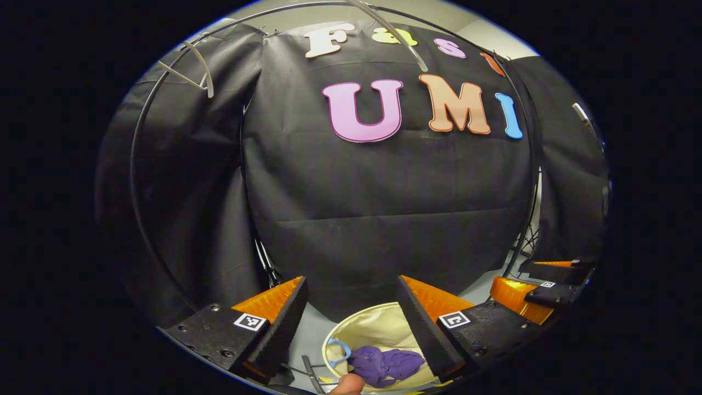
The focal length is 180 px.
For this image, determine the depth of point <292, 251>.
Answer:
It's 62.1 cm away.
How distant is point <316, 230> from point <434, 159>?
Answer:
Around 50.7 cm.
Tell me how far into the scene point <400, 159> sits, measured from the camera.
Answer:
Depth: 55.9 cm.
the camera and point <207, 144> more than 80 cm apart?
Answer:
No
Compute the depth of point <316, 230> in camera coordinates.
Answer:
Somewhere near 60.0 cm.
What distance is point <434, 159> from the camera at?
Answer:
Point <434, 159> sits about 55.4 cm away.
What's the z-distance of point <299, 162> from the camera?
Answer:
56.3 cm or so.
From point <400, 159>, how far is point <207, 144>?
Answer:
Looks like 62.7 cm.
